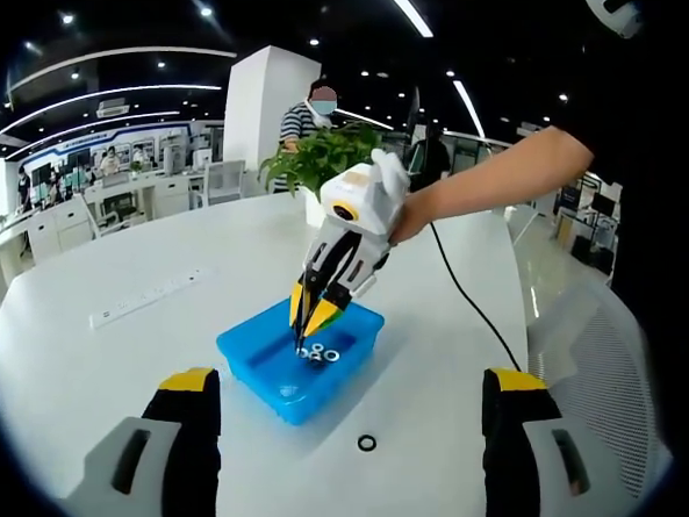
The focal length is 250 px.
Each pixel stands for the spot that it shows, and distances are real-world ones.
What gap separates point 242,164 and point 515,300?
261.2cm

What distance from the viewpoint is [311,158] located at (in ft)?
2.075

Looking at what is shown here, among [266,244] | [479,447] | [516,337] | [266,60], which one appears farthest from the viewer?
[266,60]

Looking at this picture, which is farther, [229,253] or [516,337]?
[229,253]

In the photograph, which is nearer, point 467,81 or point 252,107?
point 252,107

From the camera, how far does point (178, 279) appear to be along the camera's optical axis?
41.1 cm

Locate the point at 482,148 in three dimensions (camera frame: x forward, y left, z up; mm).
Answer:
(5109, -3519, 2849)

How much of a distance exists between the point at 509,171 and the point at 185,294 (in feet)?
1.725

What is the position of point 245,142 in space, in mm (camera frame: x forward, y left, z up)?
(2864, 1338, 1570)

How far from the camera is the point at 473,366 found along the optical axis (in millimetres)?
281

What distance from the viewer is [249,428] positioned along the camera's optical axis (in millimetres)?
186

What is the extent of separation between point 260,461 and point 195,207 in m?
2.751

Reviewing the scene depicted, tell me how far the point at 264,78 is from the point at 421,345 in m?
3.425

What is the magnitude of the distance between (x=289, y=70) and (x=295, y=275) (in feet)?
11.518

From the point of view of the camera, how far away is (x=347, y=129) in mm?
675

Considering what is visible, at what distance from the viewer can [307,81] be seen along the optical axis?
9.593ft

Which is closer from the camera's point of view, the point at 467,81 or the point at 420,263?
the point at 420,263

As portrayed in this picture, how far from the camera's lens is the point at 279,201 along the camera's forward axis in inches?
42.93

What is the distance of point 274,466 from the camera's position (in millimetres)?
153

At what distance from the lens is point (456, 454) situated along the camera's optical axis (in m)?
0.166

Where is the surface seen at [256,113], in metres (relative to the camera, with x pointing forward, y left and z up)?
(2.635, 1.151, 1.883)

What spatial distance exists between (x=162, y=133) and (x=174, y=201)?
3.810 metres

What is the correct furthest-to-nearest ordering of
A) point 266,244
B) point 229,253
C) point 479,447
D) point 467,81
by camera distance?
point 467,81 > point 266,244 > point 229,253 > point 479,447
